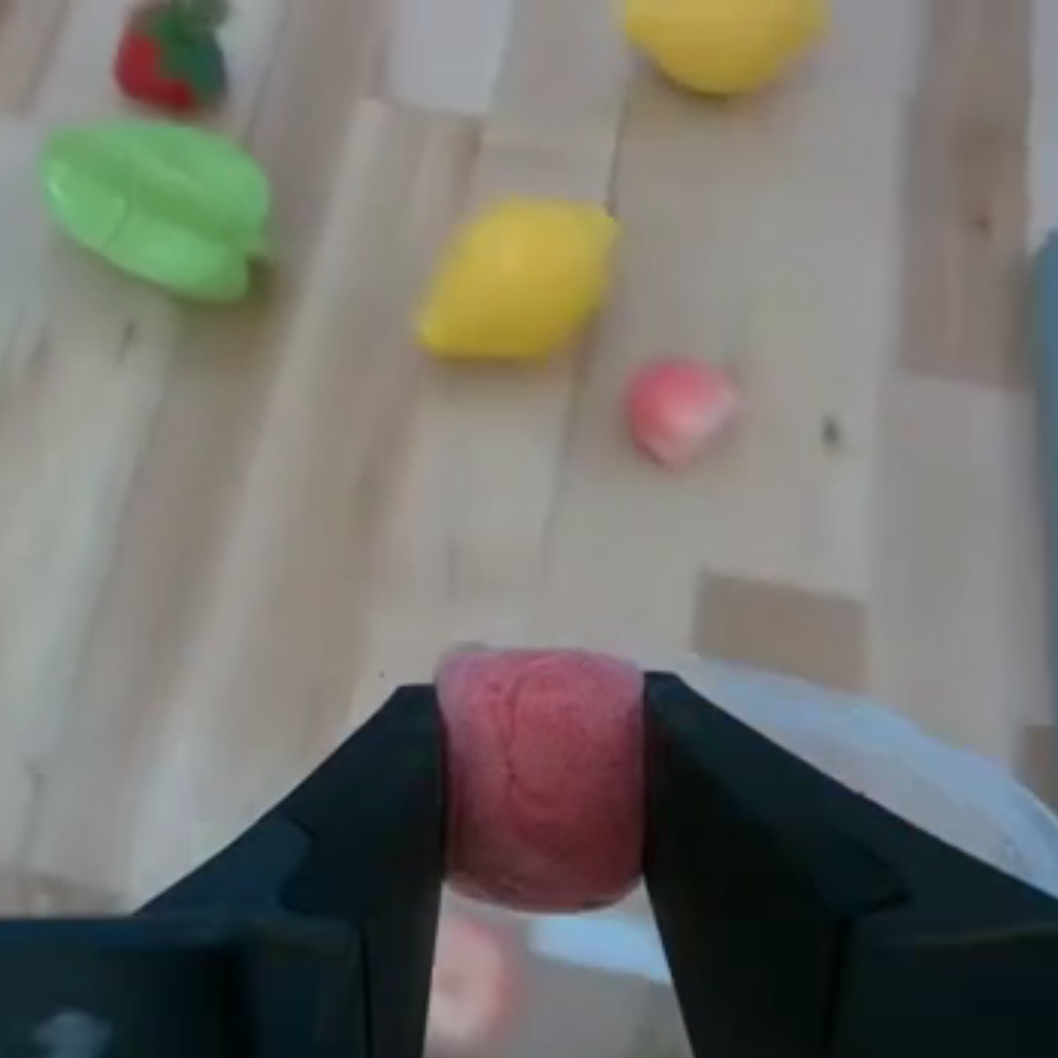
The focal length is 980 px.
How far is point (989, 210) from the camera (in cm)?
31.1
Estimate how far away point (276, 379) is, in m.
0.298
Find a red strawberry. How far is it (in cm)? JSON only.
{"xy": [173, 77], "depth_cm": 31.2}
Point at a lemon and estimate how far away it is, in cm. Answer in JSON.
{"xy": [515, 291], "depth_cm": 26.6}
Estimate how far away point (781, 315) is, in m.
0.301
